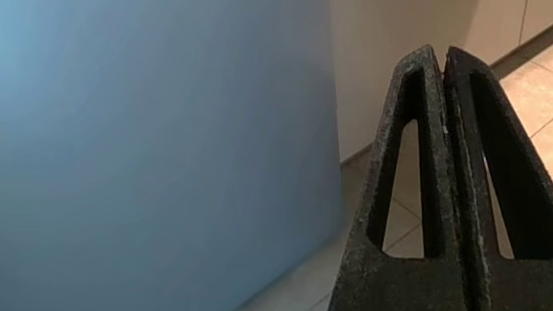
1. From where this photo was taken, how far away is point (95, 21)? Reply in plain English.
Its depth is about 654 mm.
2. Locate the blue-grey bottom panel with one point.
(55, 76)
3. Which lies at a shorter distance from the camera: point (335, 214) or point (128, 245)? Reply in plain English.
Point (128, 245) is closer to the camera.
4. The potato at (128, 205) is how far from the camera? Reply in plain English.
I can't tell, because I don't see any potato.
